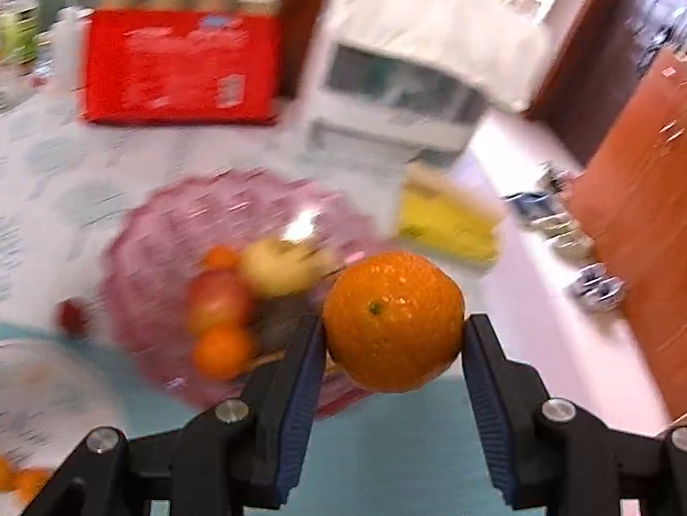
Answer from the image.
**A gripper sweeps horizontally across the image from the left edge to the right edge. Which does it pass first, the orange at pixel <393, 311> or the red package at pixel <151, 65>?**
the red package

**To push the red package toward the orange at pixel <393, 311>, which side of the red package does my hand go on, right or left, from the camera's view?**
left

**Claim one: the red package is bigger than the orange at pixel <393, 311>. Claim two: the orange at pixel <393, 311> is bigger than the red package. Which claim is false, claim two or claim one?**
claim two

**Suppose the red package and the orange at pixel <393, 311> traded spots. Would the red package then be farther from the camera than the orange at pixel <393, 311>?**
no

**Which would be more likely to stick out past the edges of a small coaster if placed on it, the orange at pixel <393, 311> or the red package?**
the red package

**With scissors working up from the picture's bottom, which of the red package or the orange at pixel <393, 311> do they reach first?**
the orange

